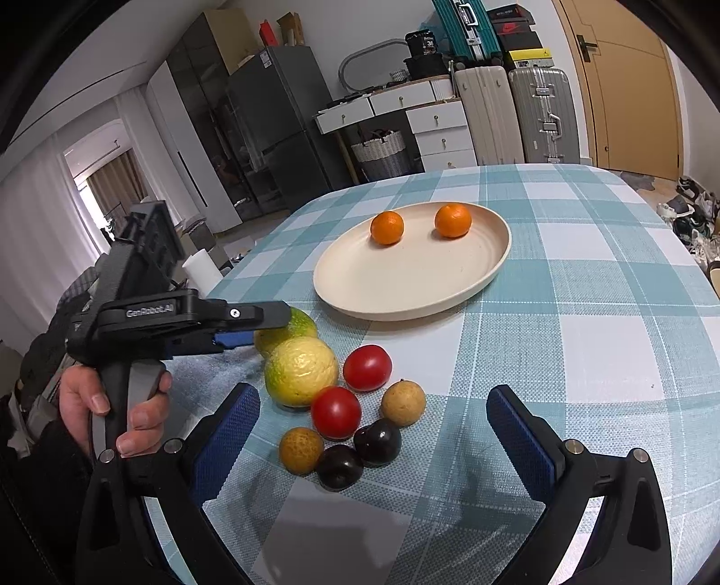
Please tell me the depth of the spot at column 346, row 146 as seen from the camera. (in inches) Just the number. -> 79.1
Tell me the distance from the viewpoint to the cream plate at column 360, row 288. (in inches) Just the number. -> 9.8
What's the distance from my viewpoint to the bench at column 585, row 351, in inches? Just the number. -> 5.1
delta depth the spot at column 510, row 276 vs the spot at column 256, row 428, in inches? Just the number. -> 1.1
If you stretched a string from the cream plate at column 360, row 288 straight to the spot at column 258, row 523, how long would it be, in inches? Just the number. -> 8.1
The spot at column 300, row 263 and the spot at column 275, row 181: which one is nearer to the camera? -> spot at column 300, row 263
